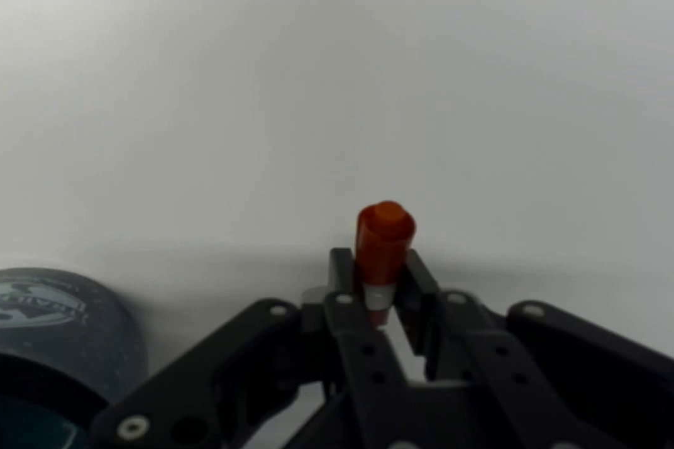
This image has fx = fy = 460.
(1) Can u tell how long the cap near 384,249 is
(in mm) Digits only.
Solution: 28
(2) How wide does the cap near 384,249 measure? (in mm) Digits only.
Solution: 17
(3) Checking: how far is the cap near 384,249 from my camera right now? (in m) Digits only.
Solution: 0.144
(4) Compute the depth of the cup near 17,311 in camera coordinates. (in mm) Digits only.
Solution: 141
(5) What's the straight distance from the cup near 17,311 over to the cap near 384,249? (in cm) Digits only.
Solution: 11.4
